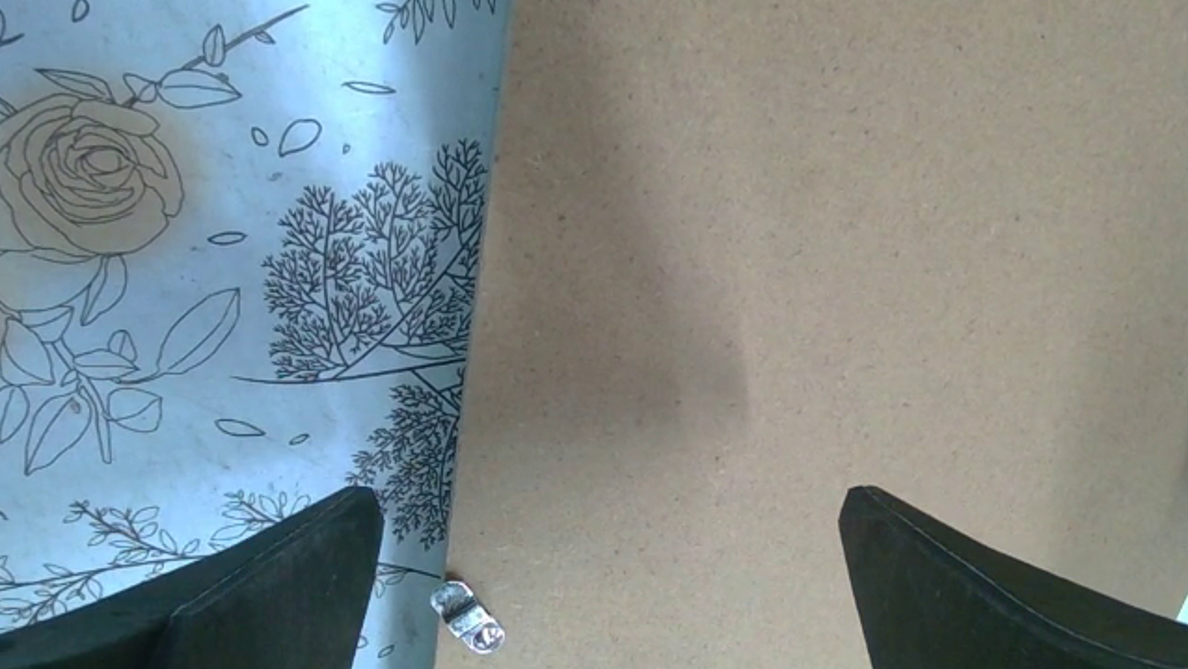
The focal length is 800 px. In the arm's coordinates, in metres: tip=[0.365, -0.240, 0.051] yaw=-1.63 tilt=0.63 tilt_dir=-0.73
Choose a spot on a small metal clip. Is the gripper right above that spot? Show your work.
Small metal clip: pixel (472, 623)
Going straight down, the gripper lands at: (579, 455)
Offset right in the picture ≈ -0.025 m
Offset up in the picture ≈ -0.036 m
Picture right, in the arm's axes = (cos(yaw), sin(yaw)) = (cos(-1.63), sin(-1.63)) = (-0.059, -0.998)
Picture up, in the arm's axes = (-sin(yaw), cos(yaw)) = (0.998, -0.059)
Move = offset right × picture right + offset up × picture up = -0.025 × (-0.059, -0.998) + (-0.036) × (0.998, -0.059) = (-0.034, 0.027) m
New position = tip + move = (0.365, -0.240) + (-0.034, 0.027) = (0.331, -0.213) m
Distance to move = √((-0.034)² + 0.027²) = 0.043 m
Lined up (within 0.02 m)? 0.043 ≥ 0.02, so no
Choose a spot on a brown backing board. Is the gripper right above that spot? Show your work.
Brown backing board: pixel (937, 194)
Going straight down, the gripper lands at: (579, 455)
Offset right in the picture ≈ 0.085 m
Offset up in the picture ≈ 0.048 m
Picture right, in the arm's axes = (cos(yaw), sin(yaw)) = (cos(-1.63), sin(-1.63)) = (-0.059, -0.998)
Picture up, in the arm's axes = (-sin(yaw), cos(yaw)) = (0.998, -0.059)
Move = offset right × picture right + offset up × picture up = 0.085 × (-0.059, -0.998) + 0.048 × (0.998, -0.059) = (0.043, -0.088) m
New position = tip + move = (0.365, -0.240) + (0.043, -0.088) = (0.408, -0.328) m
Distance to move = √(0.043² + (-0.088)²) = 0.098 m
Lined up (within 0.02 m)? 0.098 ≥ 0.02, so no
